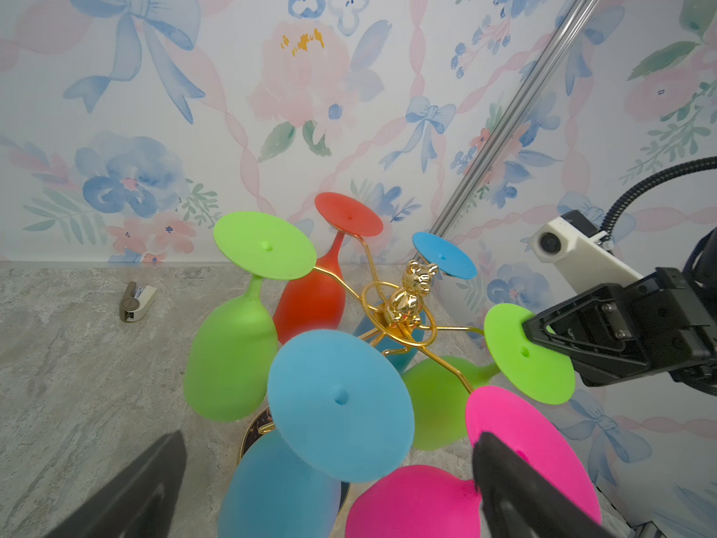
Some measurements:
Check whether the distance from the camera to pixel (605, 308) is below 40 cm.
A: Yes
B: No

A: Yes

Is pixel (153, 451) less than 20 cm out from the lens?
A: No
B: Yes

B: Yes

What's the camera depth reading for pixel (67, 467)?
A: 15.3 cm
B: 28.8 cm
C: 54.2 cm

B: 28.8 cm

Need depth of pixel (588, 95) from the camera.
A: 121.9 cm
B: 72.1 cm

B: 72.1 cm

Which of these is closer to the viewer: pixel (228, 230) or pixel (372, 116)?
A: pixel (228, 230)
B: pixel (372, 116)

A: pixel (228, 230)

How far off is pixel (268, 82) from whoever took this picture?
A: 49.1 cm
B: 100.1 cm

A: 49.1 cm

